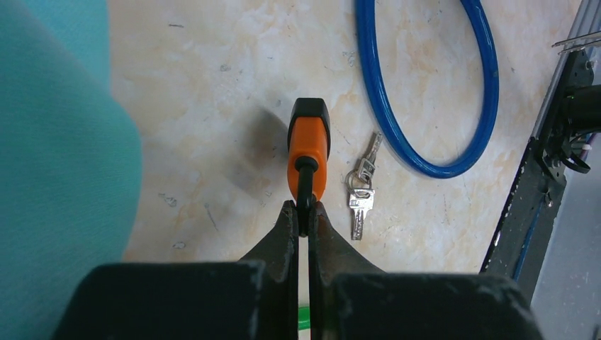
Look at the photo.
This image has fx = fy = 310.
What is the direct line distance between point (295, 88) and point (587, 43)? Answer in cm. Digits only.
43.7

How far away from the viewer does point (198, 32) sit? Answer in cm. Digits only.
16.5

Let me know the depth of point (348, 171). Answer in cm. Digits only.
22.5

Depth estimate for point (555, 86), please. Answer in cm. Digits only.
41.4

